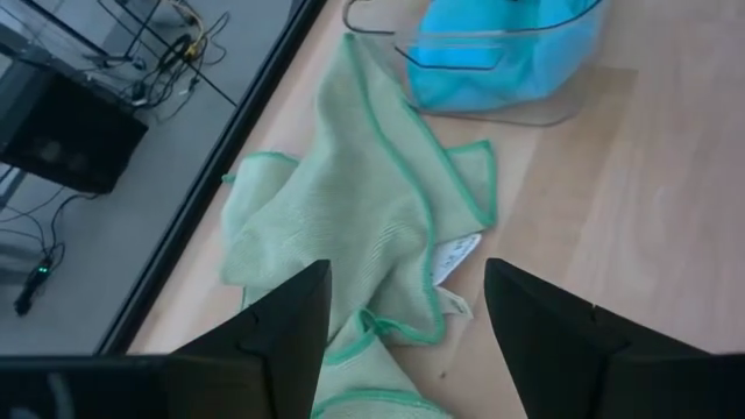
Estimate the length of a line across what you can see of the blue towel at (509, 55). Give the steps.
Actual size ≈ 13.1 cm
Opposite edges: (410, 55), (587, 55)
Size in the image = 587 - 410 = 177 px
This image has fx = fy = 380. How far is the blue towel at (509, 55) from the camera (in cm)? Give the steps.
Depth = focal length * actual size / size in the image = 380 * 13.1 / 177 = 28.1 cm
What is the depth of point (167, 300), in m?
0.382
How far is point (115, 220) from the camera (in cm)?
199.2
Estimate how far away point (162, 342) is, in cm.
36.4
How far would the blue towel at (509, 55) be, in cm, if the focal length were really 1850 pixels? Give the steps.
Depth = focal length * actual size / size in the image = 1850 * 13.1 / 177 = 136.9 cm
